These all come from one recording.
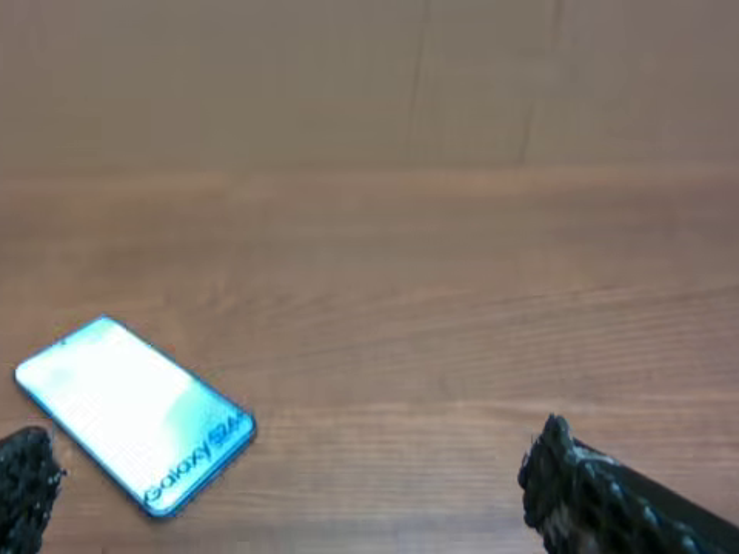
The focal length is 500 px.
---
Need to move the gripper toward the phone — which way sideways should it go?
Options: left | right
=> left
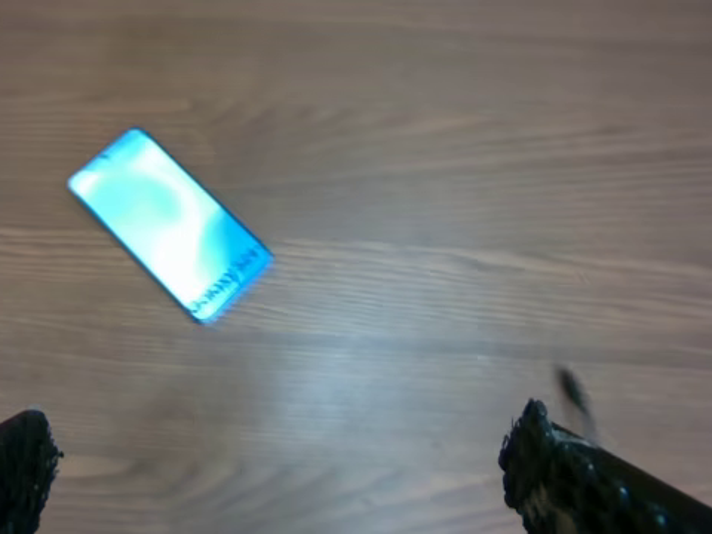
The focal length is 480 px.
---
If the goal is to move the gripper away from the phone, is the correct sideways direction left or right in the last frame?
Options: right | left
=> right
